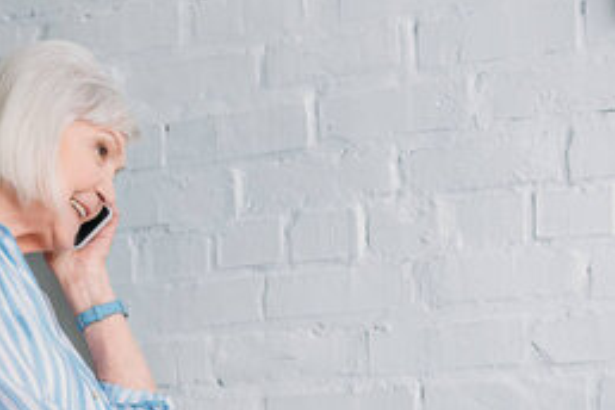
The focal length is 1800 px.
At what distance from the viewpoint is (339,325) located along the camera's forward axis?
9.47ft

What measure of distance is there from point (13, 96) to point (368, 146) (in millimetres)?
780

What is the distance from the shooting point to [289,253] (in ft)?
9.68

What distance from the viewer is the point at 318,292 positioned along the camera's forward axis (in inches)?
115

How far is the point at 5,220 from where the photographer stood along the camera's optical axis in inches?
91.0

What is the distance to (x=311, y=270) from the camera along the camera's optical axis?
2926 millimetres

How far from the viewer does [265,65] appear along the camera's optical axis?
9.92ft

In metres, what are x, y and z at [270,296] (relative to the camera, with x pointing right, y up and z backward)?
(-0.06, -0.15, -2.95)

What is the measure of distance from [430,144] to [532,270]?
0.89 feet

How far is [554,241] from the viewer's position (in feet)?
8.99

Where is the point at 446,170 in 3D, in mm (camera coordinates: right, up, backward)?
(220, 54, -2837)

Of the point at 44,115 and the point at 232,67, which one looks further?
the point at 232,67

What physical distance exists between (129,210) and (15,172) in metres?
0.86

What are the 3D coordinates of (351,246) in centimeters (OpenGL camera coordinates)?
(7, -7, -289)

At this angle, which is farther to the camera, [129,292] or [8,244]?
[129,292]

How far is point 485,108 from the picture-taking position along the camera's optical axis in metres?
2.83

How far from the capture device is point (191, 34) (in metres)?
3.10

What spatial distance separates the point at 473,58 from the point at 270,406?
65cm

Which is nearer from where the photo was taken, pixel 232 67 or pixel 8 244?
pixel 8 244

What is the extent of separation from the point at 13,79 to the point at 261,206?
761 mm

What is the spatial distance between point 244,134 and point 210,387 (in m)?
0.43
